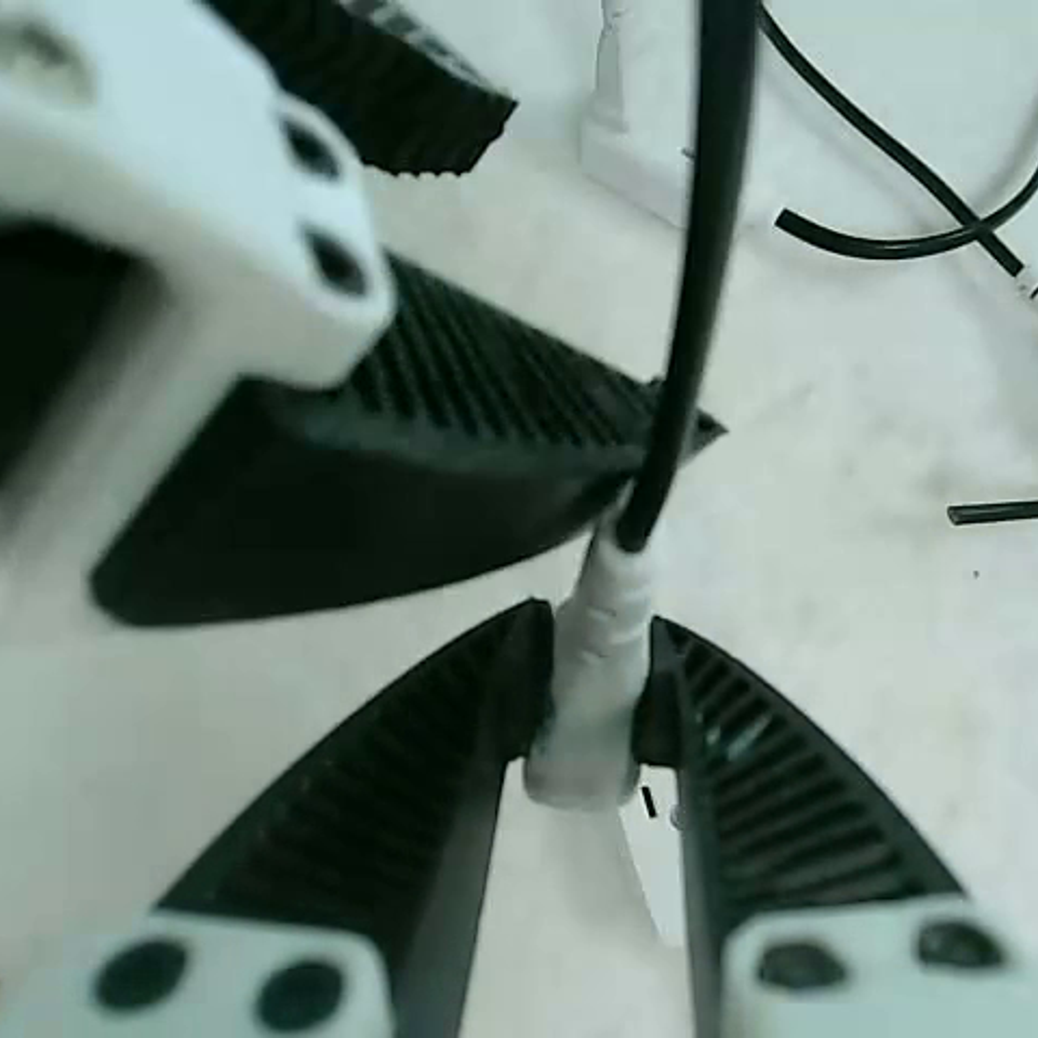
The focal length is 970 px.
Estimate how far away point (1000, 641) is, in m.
0.242
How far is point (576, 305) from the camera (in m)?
0.261
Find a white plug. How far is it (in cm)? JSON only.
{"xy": [578, 747], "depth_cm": 12.6}
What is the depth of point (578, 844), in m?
0.222
